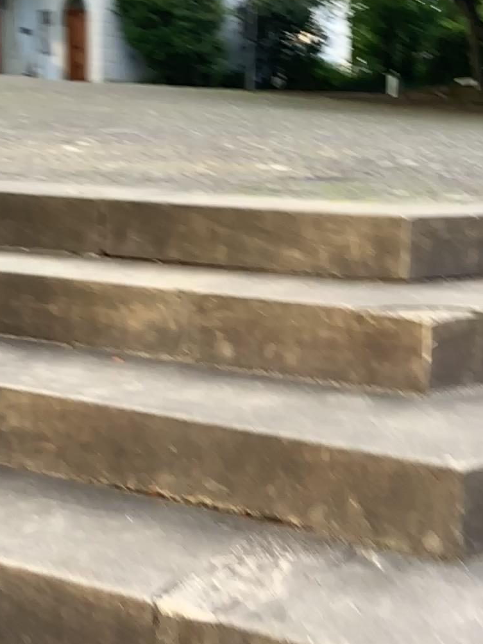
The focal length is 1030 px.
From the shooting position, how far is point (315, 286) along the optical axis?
7.00 feet

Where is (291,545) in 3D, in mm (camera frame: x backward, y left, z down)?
(-1542, -75, 334)

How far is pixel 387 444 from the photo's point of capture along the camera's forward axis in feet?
5.22

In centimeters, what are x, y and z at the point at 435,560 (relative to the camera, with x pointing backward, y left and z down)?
(-150, -28, 35)

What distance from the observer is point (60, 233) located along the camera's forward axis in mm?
2580

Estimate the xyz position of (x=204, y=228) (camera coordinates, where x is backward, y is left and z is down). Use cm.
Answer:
(-244, 9, -22)

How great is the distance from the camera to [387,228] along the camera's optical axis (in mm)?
2291

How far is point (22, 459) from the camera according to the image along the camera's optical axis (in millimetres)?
1878

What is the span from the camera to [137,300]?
2192 mm

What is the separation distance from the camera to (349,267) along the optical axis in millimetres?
2258

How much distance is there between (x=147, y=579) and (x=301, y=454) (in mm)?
320

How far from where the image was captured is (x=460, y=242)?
232cm

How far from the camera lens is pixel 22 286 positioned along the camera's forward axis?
2345 millimetres
